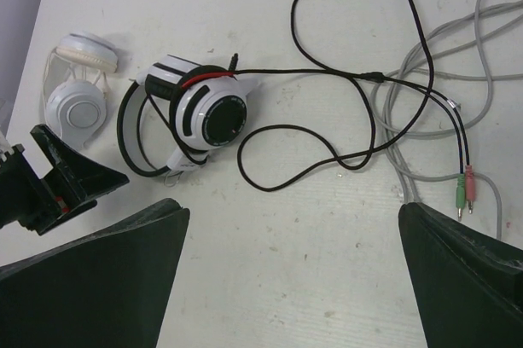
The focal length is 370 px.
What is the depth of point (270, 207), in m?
0.46
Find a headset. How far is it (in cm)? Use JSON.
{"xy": [201, 89], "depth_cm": 41.5}
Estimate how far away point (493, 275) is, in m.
0.08
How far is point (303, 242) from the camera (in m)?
0.43
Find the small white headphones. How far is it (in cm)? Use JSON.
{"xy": [76, 113], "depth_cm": 55.1}
